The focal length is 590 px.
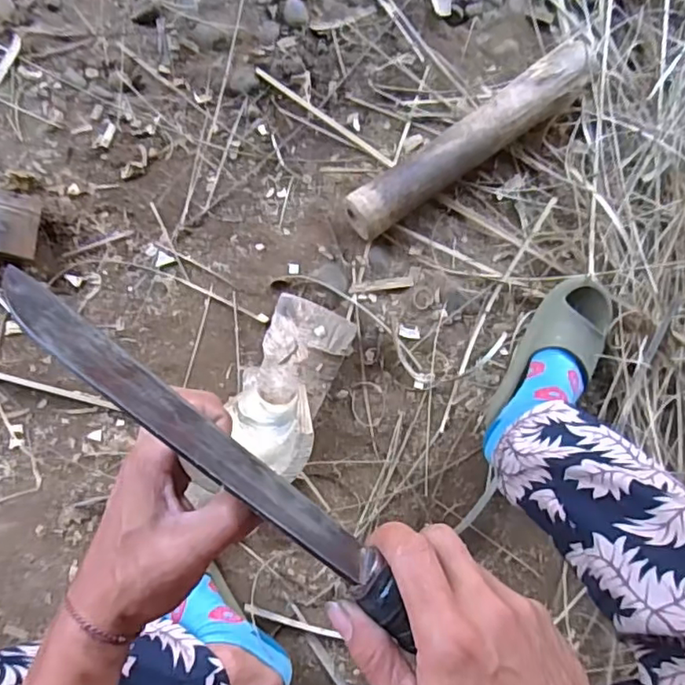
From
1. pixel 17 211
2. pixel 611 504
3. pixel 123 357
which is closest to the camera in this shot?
pixel 123 357

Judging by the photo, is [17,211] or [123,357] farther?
[17,211]

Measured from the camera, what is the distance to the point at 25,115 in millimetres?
787

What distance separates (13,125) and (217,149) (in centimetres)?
25.6

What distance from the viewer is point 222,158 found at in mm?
814

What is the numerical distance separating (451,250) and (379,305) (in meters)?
0.13

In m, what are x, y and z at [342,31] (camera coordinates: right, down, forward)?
(0.001, -0.417, 0.835)

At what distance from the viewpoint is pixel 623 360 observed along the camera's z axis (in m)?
0.80

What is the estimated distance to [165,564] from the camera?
0.26 metres

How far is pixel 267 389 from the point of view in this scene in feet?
2.38

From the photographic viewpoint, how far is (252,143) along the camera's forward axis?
82.0 cm

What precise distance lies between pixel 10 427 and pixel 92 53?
491 mm

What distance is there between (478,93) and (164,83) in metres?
0.42

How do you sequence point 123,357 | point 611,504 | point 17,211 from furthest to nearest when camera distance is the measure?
point 17,211 > point 611,504 > point 123,357

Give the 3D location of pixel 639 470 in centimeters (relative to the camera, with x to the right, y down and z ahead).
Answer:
(30.8, 13.4, 59.3)

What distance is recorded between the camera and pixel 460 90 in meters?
0.85

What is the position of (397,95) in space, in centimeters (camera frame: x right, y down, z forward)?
(7.7, -33.7, 84.1)

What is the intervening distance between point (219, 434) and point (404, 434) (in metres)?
0.52

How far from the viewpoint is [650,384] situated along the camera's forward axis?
79.4 centimetres

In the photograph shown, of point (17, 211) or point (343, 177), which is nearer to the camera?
point (17, 211)

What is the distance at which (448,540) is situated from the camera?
0.28 m

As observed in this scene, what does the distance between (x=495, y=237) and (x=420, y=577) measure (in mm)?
651

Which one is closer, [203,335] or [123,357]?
[123,357]
